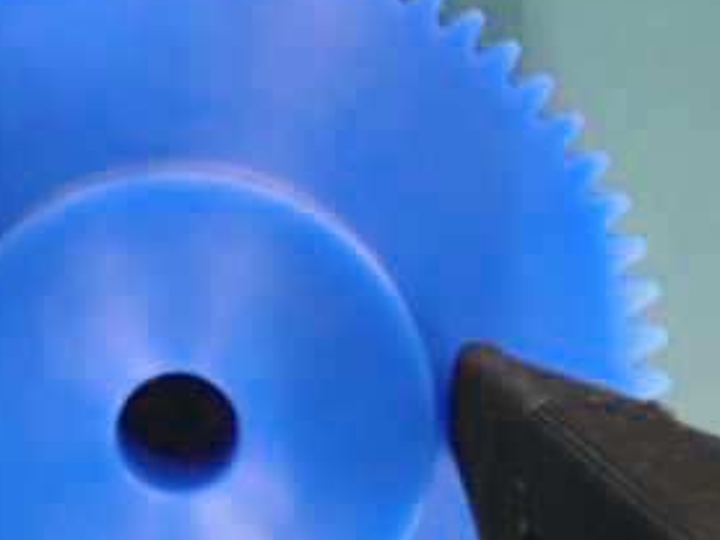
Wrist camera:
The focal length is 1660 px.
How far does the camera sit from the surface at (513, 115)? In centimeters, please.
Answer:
around 17 centimeters
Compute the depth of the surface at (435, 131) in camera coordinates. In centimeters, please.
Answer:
around 17 centimeters
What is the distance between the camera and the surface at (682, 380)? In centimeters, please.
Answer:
around 18 centimeters
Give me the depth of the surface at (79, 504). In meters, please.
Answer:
around 0.16 meters
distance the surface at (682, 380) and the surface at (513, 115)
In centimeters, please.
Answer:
around 4 centimeters
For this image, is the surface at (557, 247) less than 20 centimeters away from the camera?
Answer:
yes
